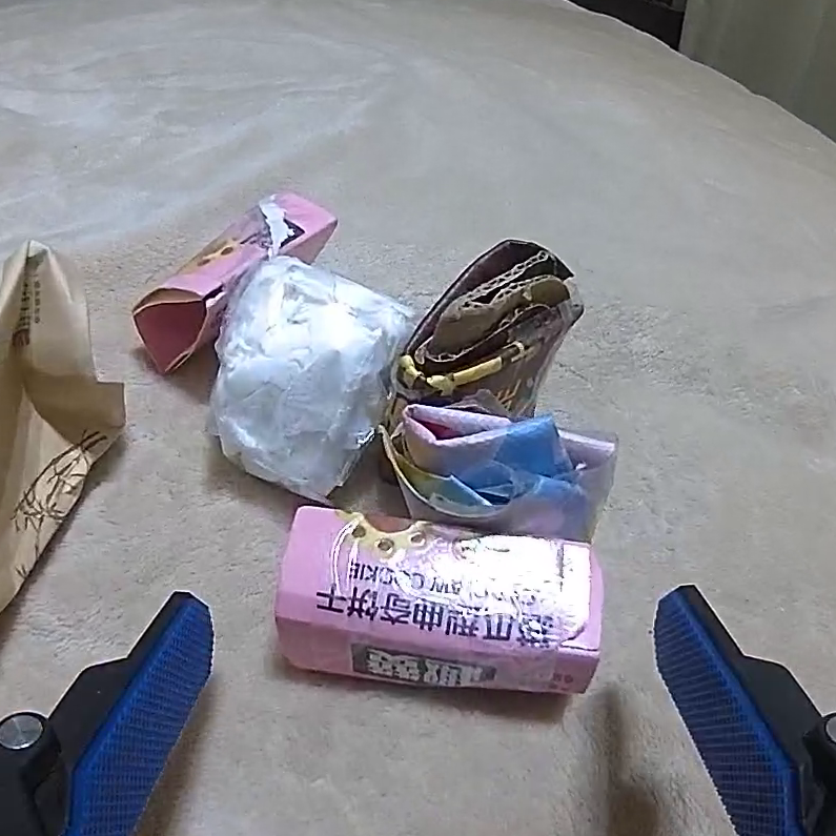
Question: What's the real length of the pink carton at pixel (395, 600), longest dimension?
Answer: 63 mm

